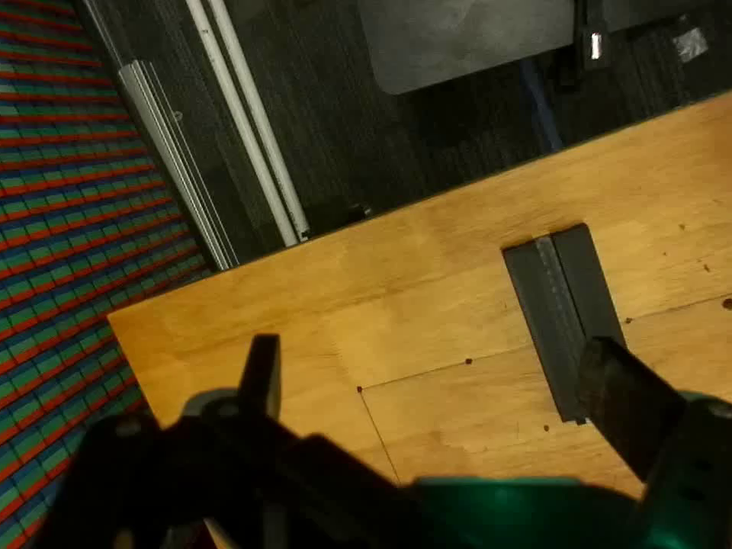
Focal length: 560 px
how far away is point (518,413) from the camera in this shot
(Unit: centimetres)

Roughly 49.4 cm from the viewpoint.

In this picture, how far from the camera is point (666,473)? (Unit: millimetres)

Somewhere near 92 mm.

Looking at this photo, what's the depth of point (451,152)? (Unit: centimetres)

Somewhere near 127.2 cm.

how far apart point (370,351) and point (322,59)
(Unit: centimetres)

approx 95.9 cm

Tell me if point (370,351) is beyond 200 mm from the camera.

yes

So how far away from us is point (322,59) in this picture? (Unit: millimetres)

Somewhere near 1278 mm.

